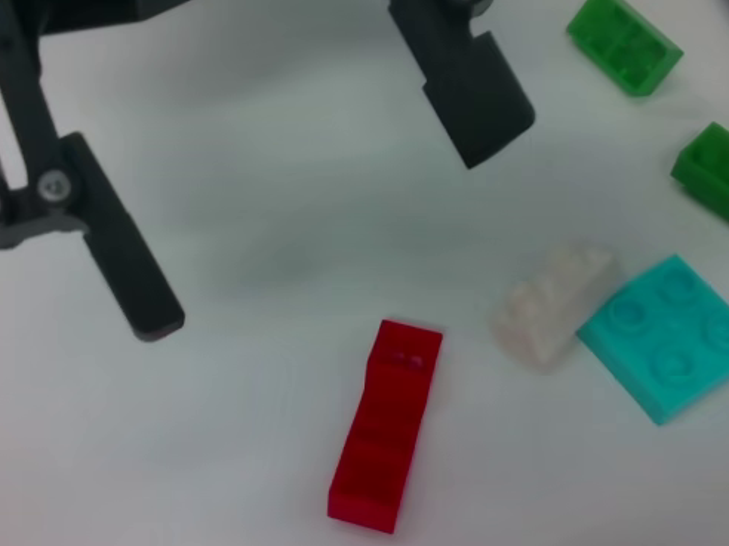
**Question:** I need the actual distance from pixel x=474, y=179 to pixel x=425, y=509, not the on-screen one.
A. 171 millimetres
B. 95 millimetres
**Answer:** B

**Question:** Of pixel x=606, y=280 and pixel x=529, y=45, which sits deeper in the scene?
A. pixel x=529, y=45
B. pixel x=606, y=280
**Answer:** A

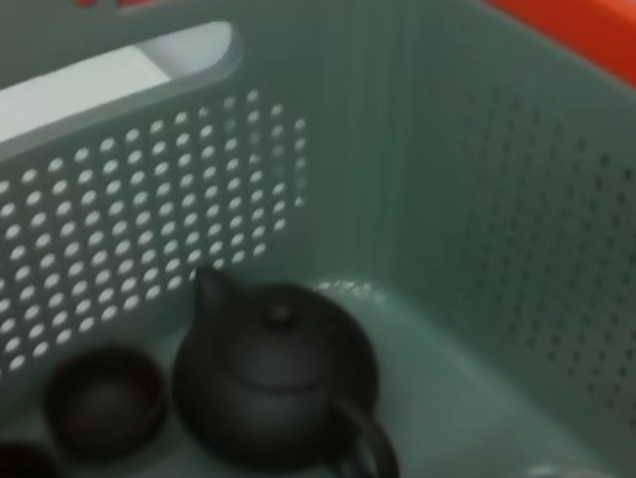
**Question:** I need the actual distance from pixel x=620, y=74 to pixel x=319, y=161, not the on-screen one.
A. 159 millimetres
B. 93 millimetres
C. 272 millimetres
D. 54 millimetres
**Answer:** A

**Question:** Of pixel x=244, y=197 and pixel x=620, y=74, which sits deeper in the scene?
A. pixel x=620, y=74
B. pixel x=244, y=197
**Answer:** B

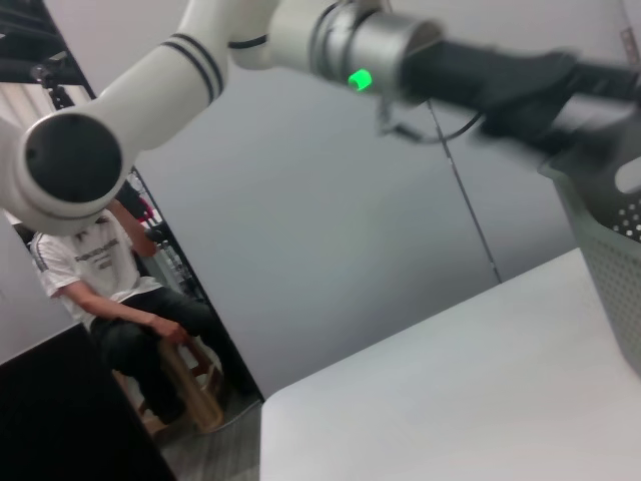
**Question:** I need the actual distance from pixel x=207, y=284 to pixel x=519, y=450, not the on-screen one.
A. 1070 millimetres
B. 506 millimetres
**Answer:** B

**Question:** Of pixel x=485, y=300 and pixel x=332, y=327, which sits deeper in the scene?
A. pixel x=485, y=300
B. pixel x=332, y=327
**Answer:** B

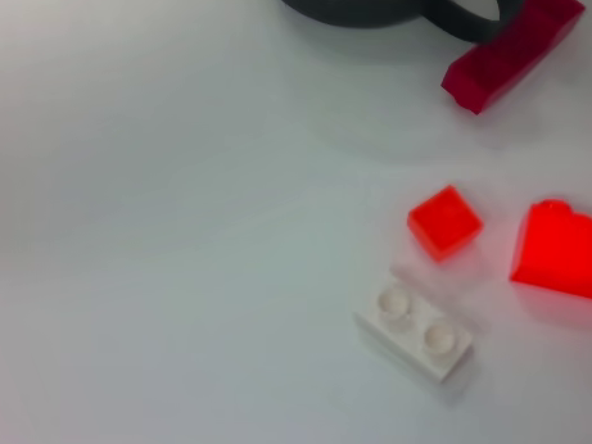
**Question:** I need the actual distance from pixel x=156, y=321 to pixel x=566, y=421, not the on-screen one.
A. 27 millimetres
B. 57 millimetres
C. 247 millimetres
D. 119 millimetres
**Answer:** D

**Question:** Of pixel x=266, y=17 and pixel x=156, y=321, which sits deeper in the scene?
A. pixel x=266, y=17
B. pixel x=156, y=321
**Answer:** A

